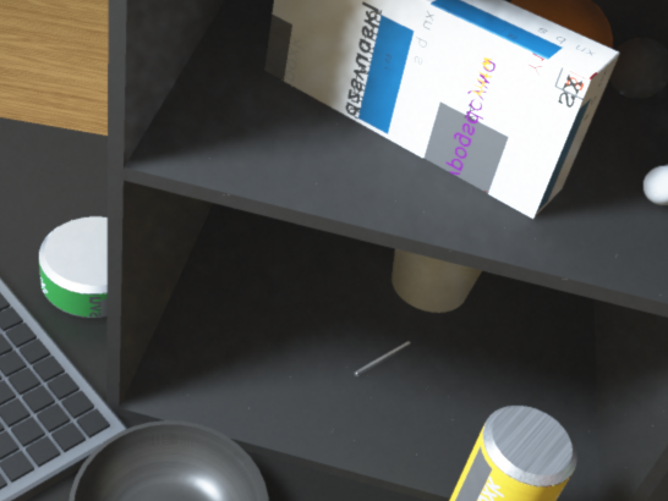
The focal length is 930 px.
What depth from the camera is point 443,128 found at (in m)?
0.529

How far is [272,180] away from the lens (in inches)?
20.15

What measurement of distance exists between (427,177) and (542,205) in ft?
0.215

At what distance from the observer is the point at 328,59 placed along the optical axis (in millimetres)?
553

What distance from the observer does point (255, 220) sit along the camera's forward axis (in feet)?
2.651

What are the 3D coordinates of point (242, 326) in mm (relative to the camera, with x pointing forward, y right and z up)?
(717, -70, -59)

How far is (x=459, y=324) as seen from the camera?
75.8 cm

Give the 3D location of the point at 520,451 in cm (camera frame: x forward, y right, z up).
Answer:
(52.0, 10.2, -11.0)

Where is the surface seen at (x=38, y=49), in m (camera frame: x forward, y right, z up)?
(2.452, -0.791, 0.539)

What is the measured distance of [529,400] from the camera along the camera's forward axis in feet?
2.339

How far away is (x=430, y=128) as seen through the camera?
53.5cm

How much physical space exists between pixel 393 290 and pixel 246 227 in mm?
137

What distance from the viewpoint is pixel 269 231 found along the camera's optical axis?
801 mm

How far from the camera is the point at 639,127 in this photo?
611 millimetres

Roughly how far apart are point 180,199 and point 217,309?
10.1cm
